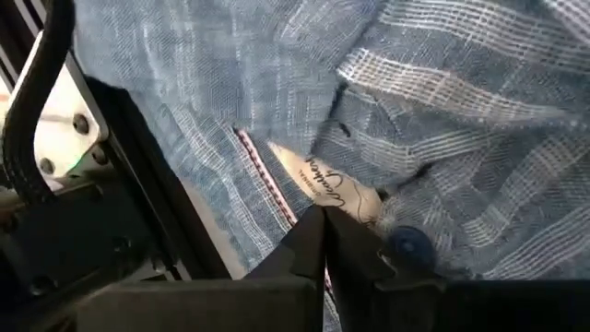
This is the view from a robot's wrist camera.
point (321, 190) z distance from camera = 10.2 cm
point (402, 204) z distance from camera = 9.0 cm
point (386, 219) z distance from camera = 9.3 cm
point (20, 299) z distance from camera = 9.7 cm
point (267, 164) z distance from camera = 10.9 cm
point (247, 209) z distance from camera = 11.6 cm
